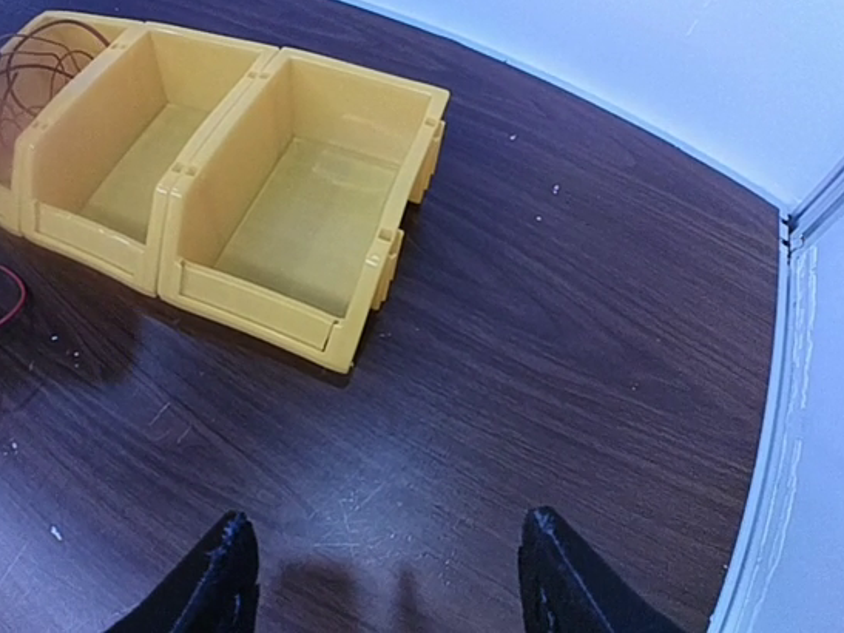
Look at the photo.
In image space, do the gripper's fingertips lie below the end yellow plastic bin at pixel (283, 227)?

Yes.

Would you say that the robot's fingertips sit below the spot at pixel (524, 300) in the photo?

Yes.

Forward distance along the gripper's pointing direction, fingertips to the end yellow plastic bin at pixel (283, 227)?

~26 cm.

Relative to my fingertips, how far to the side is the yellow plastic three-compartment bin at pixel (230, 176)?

Left 9 cm.

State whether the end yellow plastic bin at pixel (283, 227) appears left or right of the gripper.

Left.

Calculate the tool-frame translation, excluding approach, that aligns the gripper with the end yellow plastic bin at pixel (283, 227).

Left 7 cm and down 3 cm.

